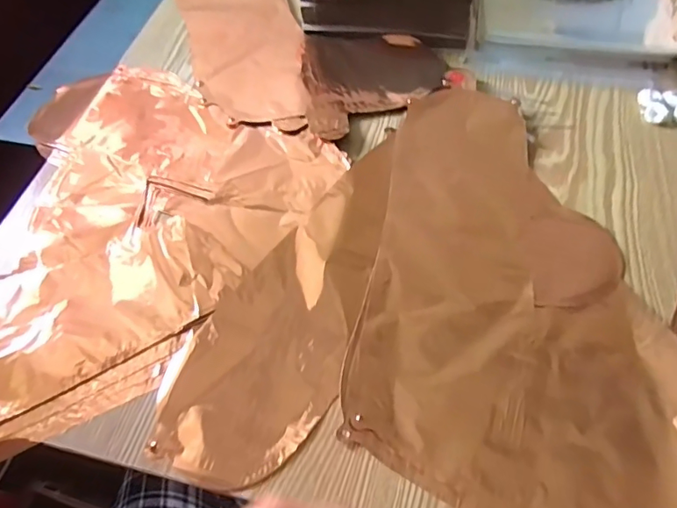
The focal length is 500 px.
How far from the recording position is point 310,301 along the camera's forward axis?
412mm

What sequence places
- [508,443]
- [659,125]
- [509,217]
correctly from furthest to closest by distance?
[659,125], [509,217], [508,443]

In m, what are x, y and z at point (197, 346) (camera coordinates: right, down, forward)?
(-0.111, 0.072, 0.401)

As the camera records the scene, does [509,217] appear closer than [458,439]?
No

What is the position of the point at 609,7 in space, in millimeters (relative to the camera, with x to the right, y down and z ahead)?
(328, -300, 597)

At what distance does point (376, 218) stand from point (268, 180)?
114 millimetres

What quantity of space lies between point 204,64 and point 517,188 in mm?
385

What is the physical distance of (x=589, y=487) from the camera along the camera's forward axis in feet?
1.105

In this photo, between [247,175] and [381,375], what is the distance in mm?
236

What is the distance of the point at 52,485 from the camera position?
78.3 centimetres

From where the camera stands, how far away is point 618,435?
351mm

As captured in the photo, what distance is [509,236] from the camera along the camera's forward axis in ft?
1.453

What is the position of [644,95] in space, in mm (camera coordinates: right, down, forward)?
(322, -168, 523)

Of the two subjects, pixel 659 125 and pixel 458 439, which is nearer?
pixel 458 439

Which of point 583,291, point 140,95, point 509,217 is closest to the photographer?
point 583,291

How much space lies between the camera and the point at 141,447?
0.362 m

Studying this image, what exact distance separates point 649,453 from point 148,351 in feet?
1.192

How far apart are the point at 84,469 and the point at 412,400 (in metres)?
0.685

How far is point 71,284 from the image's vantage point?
43.3 centimetres

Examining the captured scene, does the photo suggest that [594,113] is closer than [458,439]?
No

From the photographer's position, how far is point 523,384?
0.372 m

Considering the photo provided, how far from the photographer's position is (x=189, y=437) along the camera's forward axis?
1.200 feet

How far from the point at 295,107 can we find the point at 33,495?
69.6 centimetres
